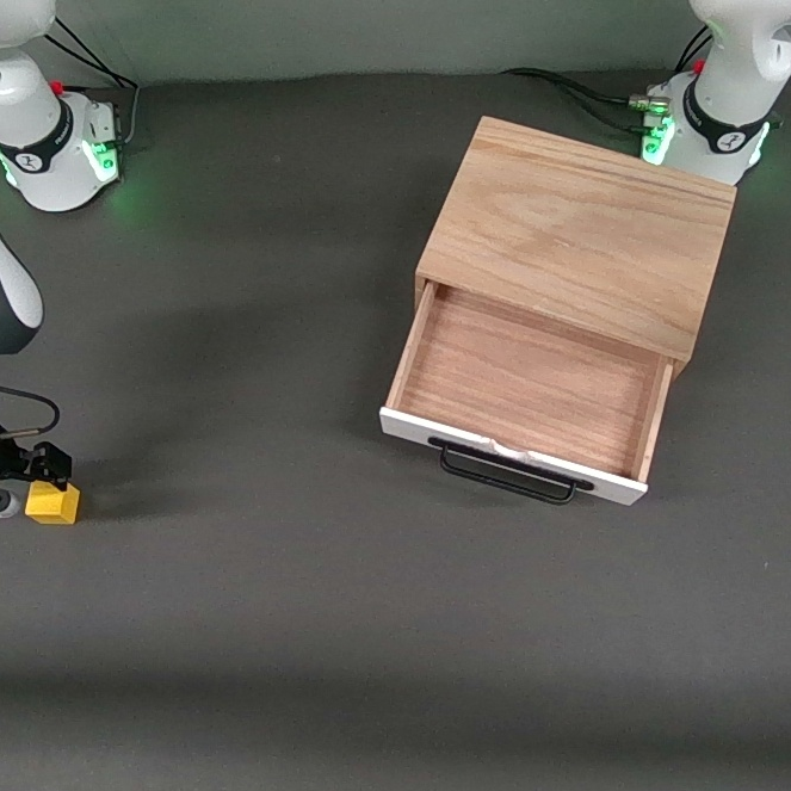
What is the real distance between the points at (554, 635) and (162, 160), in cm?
96.3
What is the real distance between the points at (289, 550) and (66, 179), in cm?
68.4
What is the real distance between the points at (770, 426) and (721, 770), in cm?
46.1
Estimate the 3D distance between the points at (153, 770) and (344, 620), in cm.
29.7
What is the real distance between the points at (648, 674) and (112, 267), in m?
0.970
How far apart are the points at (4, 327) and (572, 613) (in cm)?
75.3
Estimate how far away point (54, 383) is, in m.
1.160
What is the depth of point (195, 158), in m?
1.291
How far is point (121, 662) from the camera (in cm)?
101.4
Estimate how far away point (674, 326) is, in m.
0.916
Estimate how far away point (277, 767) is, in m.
0.965
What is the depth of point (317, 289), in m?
1.196
